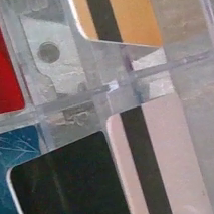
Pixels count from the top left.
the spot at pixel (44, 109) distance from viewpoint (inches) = 6.9
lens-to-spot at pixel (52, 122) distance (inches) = 6.8
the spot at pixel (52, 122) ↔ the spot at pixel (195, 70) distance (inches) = 2.8
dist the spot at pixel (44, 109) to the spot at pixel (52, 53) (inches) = 1.0
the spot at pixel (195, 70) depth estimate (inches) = 7.4
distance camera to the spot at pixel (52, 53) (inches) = 6.9
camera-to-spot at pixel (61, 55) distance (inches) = 6.9
